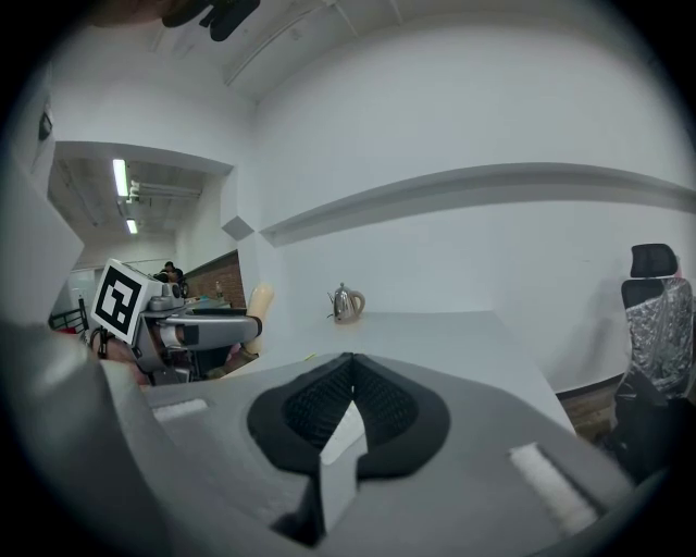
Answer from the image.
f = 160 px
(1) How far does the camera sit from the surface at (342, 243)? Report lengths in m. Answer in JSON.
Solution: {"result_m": 1.105}
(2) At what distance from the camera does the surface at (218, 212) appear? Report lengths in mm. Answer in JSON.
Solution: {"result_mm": 1894}
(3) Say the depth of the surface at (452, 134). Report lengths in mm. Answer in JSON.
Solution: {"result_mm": 580}
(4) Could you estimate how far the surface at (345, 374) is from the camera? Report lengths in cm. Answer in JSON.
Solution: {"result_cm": 9.5}
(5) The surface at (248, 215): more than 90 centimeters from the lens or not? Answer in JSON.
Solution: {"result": true}
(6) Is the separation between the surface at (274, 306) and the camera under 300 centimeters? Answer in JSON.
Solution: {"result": true}
